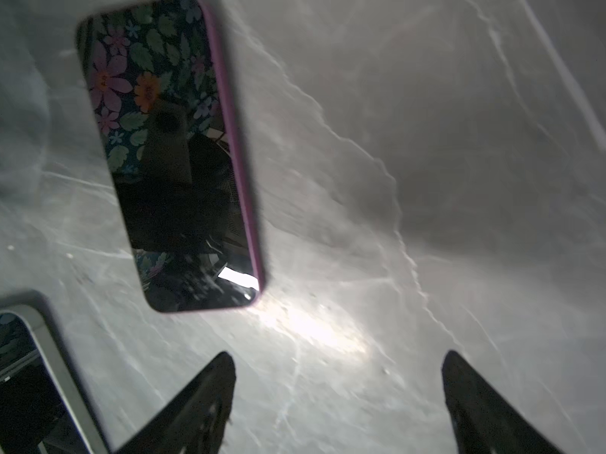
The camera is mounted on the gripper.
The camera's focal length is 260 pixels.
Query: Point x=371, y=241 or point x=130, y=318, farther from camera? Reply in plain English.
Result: That's point x=130, y=318.
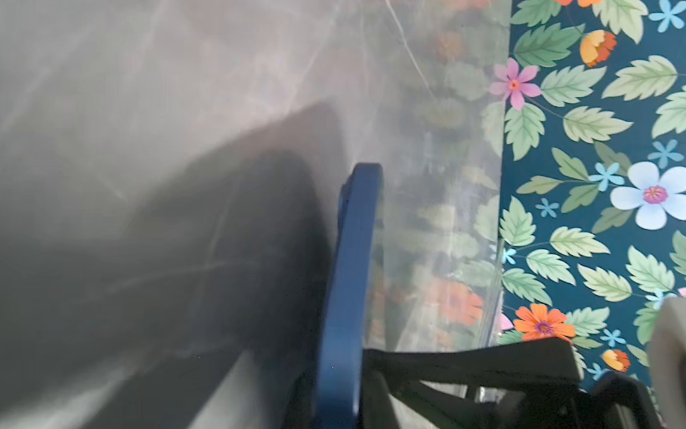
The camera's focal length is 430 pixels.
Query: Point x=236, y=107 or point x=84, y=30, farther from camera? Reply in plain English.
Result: That's point x=236, y=107.
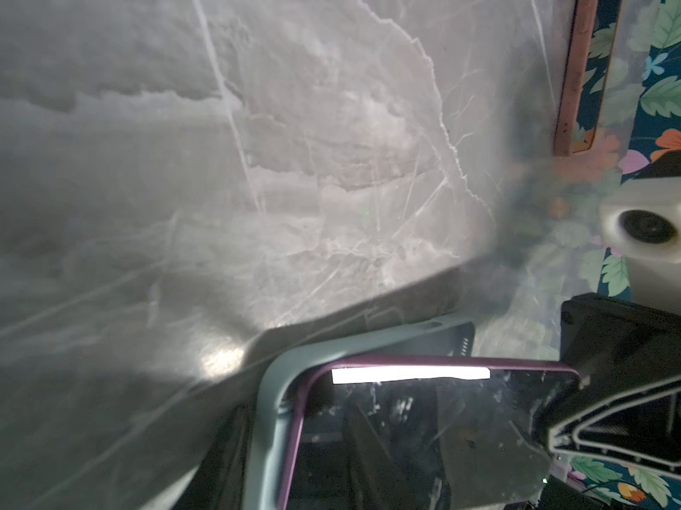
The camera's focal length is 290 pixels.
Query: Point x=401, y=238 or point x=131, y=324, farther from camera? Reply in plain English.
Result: That's point x=401, y=238.
